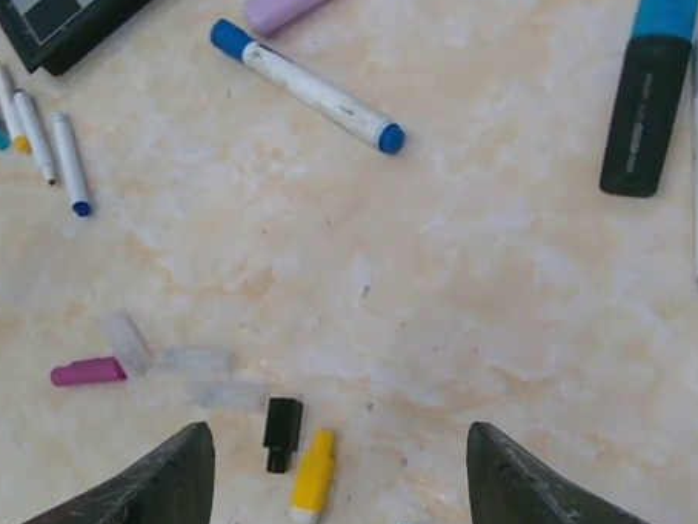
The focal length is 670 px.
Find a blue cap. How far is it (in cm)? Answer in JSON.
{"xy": [672, 13], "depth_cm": 29.6}
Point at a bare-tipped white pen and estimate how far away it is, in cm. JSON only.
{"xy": [25, 105], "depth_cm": 42.0}
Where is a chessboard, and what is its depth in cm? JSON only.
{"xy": [57, 13], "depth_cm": 42.0}
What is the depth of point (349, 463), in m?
0.293
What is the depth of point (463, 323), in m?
0.297
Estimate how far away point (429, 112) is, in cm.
33.7
